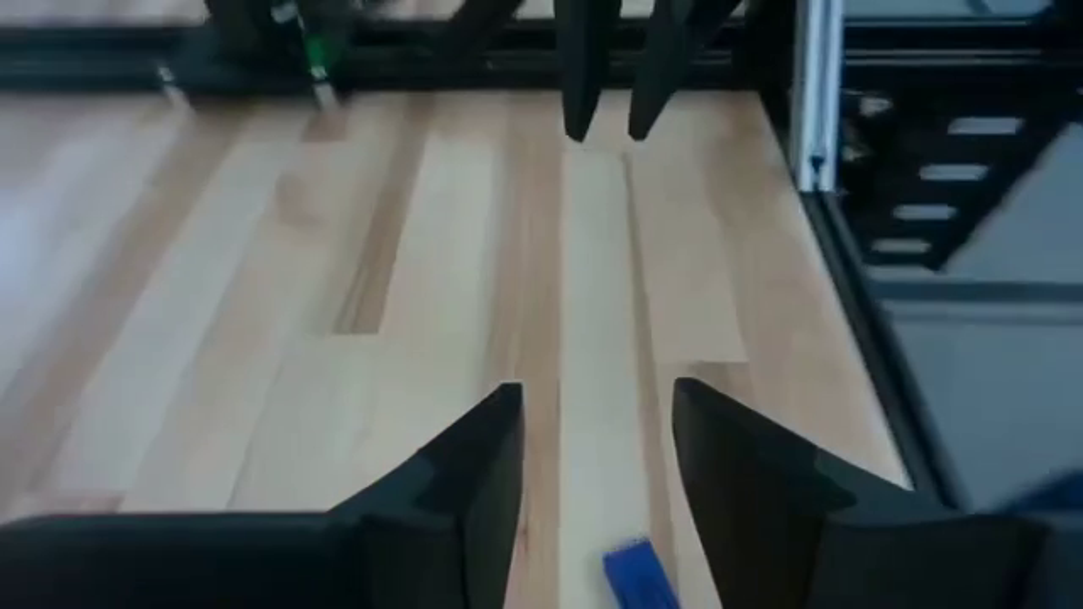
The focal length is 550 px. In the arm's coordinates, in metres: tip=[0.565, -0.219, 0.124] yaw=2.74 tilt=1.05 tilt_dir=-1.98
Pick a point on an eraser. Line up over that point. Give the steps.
Eraser: pixel (635, 577)
Going straight down, the gripper lands at: (574, 573)
Gap right in the image ≈ 0.022 m
Gap up in the image ≈ -0.003 m
Image right, in the arm's axes = (cos(yaw), sin(yaw)) = (cos(2.74), sin(2.74)) = (-0.920, 0.391)
Image up, in the arm's axes = (-sin(yaw), cos(yaw)) = (-0.391, -0.920)
Move = gap right × image right + gap up × image up = 0.022 × (-0.920, 0.391) + (-0.003) × (-0.391, -0.920) = (-0.019, 0.011) m
New position = tip + move = (0.565, -0.219) + (-0.019, 0.011) = (0.546, -0.208) m
Length of the move = √((-0.019)² + 0.011²) = 0.022 m
Lined up to begin with (within 0.02 m)? 0.022 ≥ 0.02, so no
